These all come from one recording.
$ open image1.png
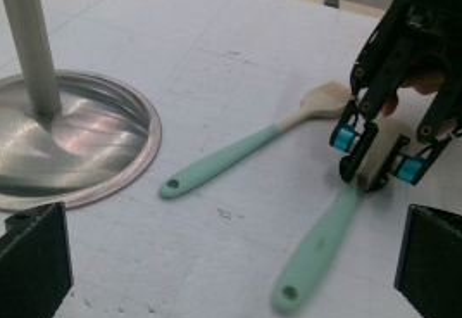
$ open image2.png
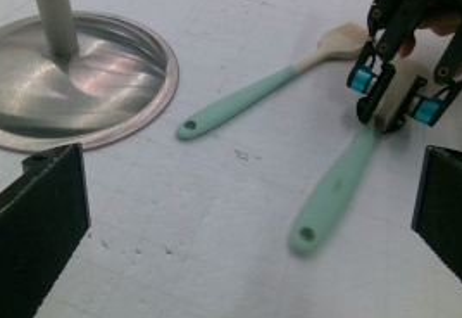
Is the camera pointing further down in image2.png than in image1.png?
yes

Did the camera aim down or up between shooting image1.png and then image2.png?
down

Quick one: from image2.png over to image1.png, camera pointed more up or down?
up

